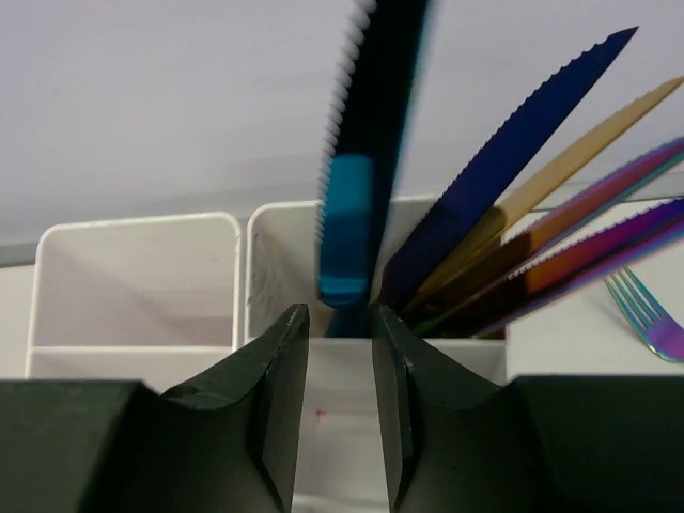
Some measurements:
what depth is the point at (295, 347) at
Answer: 11.5 cm
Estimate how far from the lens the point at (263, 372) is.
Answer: 8.5 cm
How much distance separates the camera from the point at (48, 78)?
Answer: 24.9 cm
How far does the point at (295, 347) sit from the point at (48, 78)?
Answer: 24.8 cm
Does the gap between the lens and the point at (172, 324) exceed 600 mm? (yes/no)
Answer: no
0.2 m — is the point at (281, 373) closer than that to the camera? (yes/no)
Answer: yes
